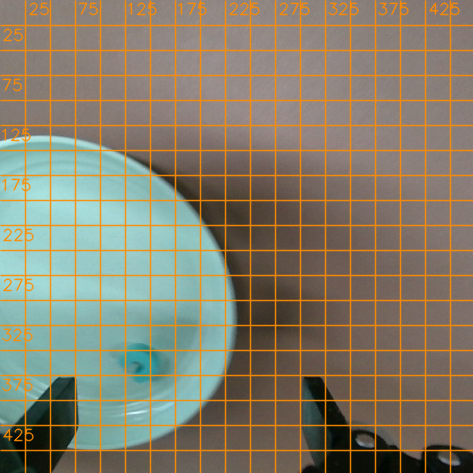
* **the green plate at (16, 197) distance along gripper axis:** 6.2cm
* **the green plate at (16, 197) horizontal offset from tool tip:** 10.5cm to the left
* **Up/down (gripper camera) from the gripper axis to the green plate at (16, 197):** up
